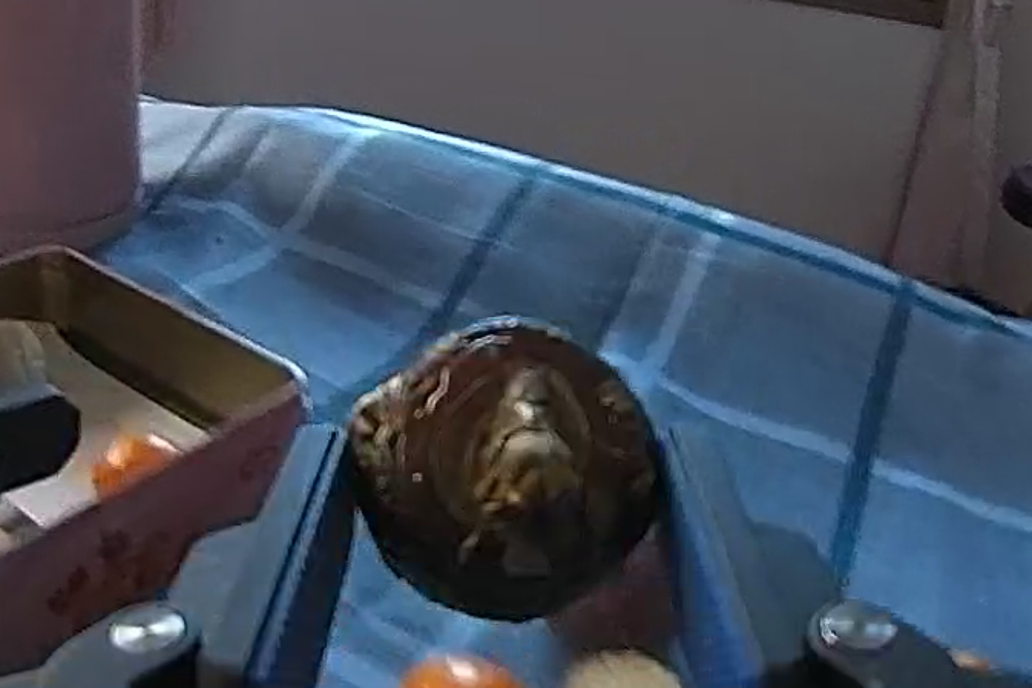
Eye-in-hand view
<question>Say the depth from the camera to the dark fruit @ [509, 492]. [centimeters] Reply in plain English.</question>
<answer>The depth of the dark fruit @ [509, 492] is 10.4 centimeters.</answer>
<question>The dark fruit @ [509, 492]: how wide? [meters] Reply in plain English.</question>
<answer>Measured across, the dark fruit @ [509, 492] comes to 0.037 meters.</answer>
